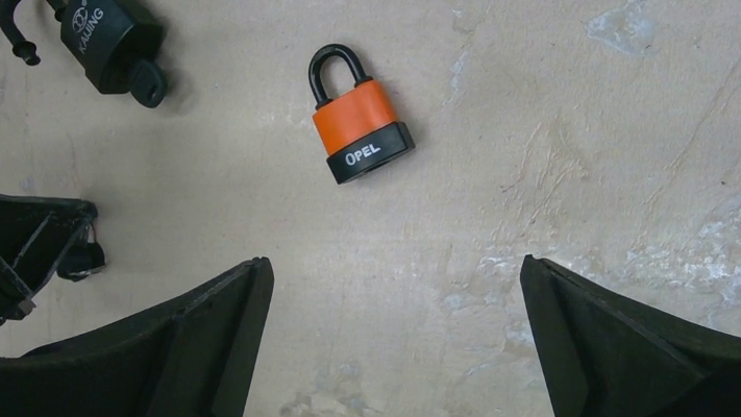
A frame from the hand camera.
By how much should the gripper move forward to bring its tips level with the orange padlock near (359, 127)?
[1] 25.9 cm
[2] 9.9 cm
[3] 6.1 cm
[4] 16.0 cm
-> 2
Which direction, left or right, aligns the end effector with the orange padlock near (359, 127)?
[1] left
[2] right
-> 1
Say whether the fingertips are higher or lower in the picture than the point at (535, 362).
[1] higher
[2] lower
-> 1
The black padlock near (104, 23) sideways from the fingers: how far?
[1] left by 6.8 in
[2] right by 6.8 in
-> 1
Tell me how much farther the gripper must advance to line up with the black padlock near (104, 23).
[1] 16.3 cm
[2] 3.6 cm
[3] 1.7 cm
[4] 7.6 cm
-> 1
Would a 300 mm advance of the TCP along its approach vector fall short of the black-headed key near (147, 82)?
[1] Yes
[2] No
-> 2
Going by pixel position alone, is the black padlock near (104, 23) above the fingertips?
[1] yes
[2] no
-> 1
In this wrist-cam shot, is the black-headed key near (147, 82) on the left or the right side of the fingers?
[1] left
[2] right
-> 1
